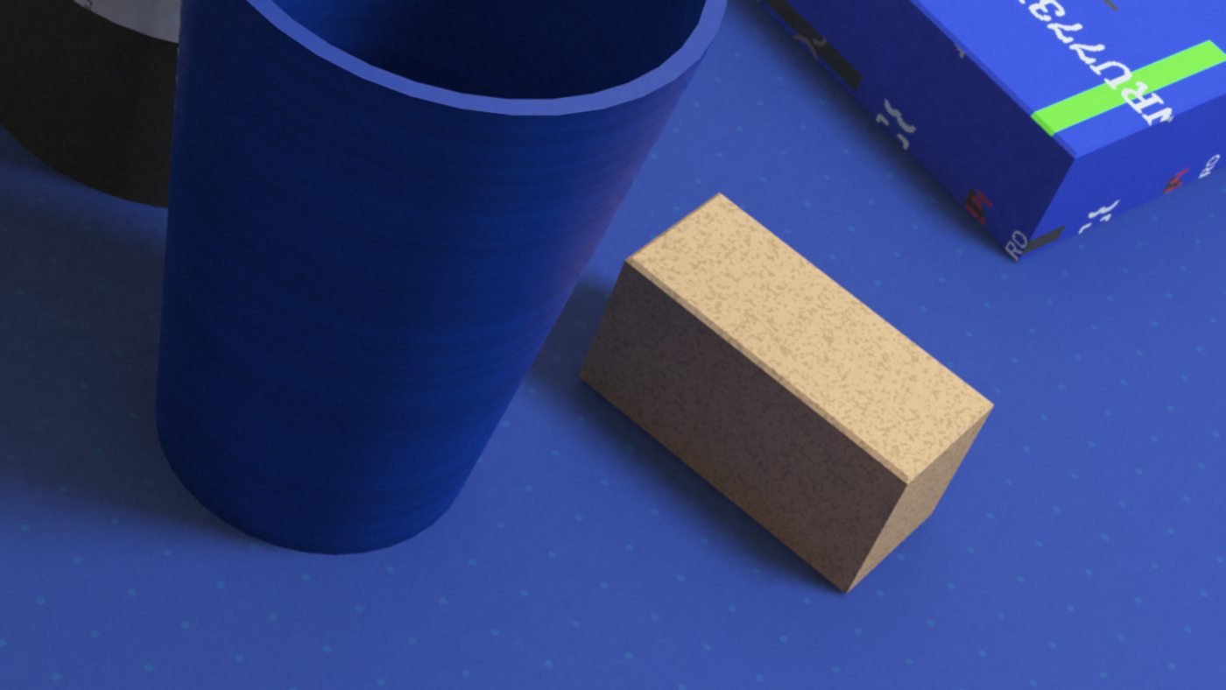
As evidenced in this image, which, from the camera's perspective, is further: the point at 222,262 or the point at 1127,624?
the point at 1127,624

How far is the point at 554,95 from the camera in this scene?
42.3cm

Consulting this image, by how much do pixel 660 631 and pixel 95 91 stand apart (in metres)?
0.14

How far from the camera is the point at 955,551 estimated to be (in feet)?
1.56

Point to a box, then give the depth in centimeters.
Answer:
[782,390], 44.6 centimeters

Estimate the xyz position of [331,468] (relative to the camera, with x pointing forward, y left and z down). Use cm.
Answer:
(41.5, 4.5, 1.9)

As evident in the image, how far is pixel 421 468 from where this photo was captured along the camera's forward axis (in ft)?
1.38

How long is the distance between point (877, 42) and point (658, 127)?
0.577 feet

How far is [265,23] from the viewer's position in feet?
1.14

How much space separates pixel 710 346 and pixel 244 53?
0.12 meters

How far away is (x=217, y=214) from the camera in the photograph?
1.258 feet

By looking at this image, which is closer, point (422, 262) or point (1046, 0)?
point (422, 262)

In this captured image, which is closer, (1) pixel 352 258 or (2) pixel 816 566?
(1) pixel 352 258

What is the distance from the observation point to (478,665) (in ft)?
1.41

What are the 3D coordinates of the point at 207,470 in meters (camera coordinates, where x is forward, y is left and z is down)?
(0.428, 0.066, 0.021)

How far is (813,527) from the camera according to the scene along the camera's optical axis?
457mm

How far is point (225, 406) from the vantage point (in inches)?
16.23

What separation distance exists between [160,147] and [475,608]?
10.2 cm
